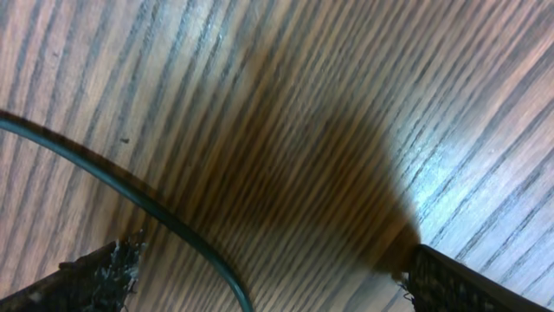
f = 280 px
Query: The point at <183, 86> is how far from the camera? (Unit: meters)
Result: 0.079 m
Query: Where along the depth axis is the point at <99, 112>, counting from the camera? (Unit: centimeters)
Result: 8.1 cm
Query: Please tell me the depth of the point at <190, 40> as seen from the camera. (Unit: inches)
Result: 2.9 in
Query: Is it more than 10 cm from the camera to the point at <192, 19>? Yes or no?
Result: no
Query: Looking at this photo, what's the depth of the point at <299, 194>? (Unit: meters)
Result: 0.089 m
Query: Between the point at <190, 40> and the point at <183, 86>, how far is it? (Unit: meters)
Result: 0.012 m
